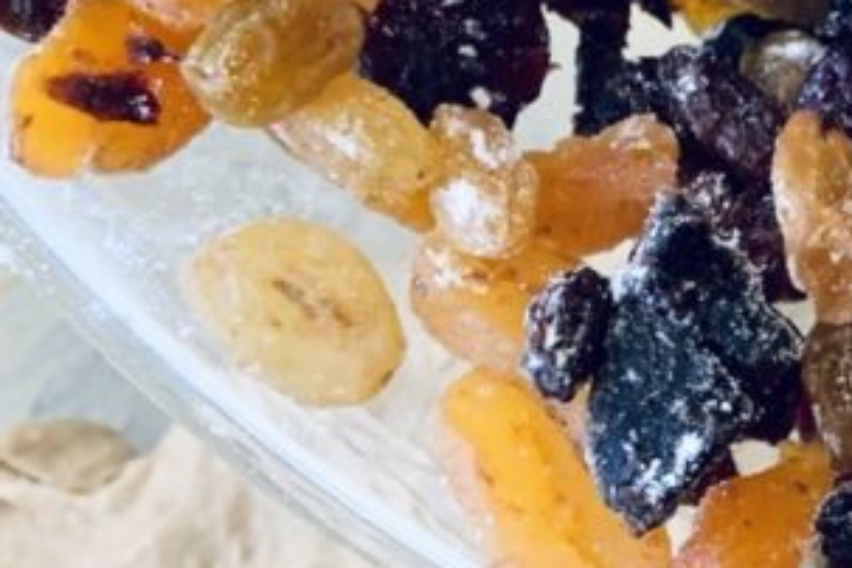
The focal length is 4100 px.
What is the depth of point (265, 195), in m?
0.33
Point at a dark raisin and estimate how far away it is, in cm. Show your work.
Location: (687, 369)
Edge pixels: (650, 527), (712, 231)
Span in the image = √((712 - 650)² + (527 - 231)²) = 302 px
Actual span ≈ 2.1 cm
Depth = focal length · actual span / span in the image = 4100 · 2.1 / 302 = 28.5 cm
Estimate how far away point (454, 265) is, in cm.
29.7
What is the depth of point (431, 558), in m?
0.34
